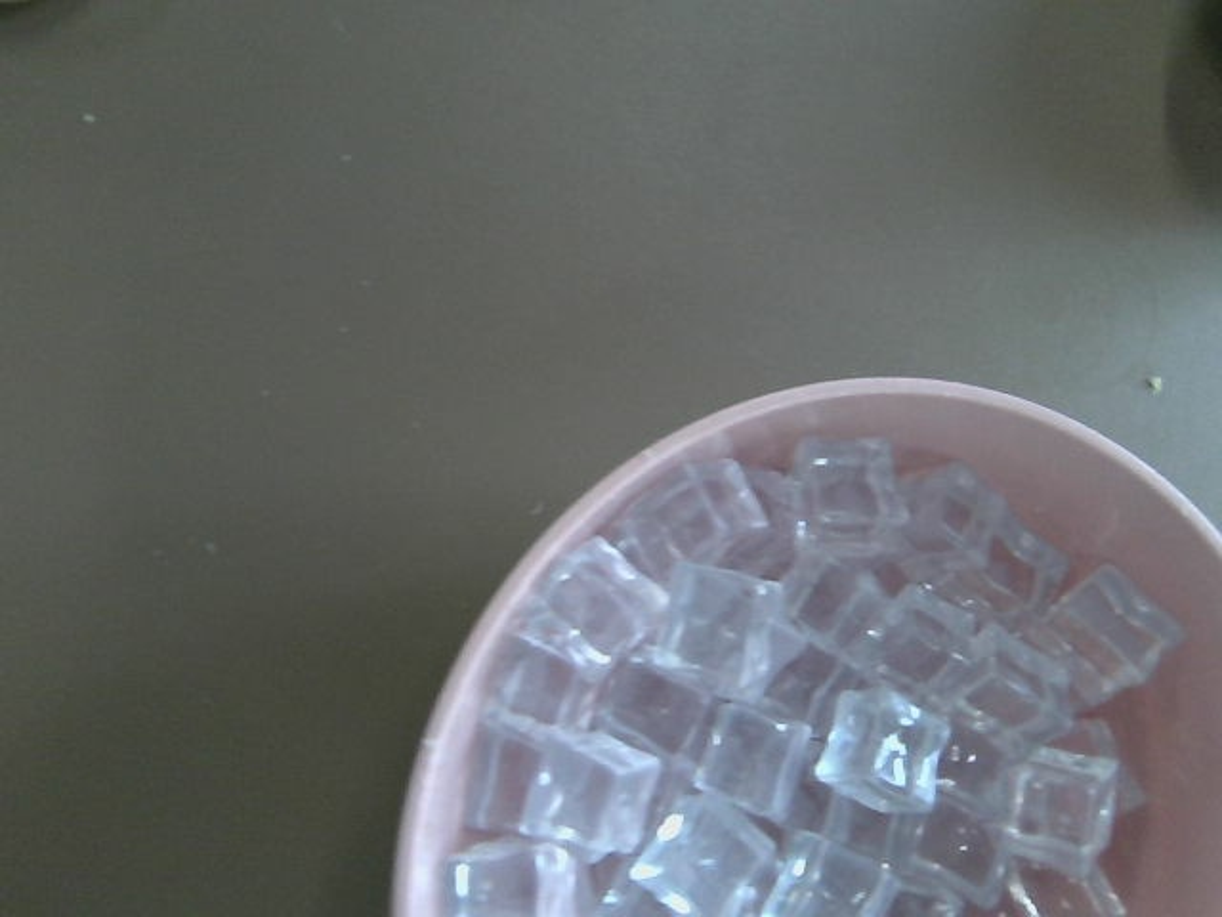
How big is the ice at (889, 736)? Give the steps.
Real size ≈ 2.7 cm
Opposite edges: (868, 804), (902, 697)
Size in the image = √((902 − 868)² + (804 − 697)²) = 112 px
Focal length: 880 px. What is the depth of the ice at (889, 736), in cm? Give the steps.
Depth = focal length × real size / size in the image = 880 × 2.7 / 112 = 21.2 cm
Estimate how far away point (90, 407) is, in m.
0.25
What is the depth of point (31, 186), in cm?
25.7
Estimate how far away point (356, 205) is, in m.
0.27
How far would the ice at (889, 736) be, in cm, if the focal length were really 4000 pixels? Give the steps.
Depth = focal length × real size / size in the image = 4000 × 2.7 / 112 = 96.4 cm
